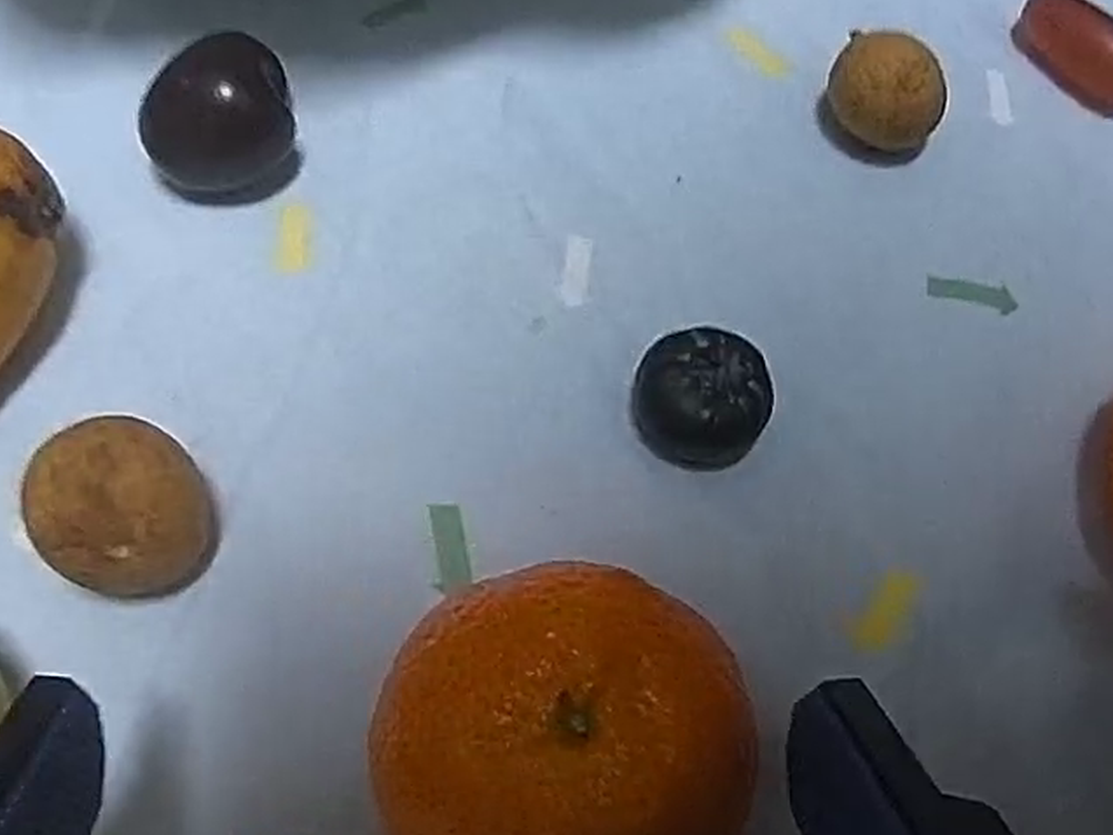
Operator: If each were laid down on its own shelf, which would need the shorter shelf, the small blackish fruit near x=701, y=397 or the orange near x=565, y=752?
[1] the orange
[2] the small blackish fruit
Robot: 2
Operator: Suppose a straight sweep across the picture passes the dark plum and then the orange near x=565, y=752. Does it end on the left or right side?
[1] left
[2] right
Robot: 2
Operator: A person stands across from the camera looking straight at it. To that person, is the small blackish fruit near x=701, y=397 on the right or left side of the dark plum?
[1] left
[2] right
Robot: 1
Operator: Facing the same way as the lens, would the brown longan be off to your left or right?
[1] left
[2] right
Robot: 1
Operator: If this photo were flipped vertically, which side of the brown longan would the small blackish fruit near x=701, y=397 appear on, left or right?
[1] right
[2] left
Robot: 1
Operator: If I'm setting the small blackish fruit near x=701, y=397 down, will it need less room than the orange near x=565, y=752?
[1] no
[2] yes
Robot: 2
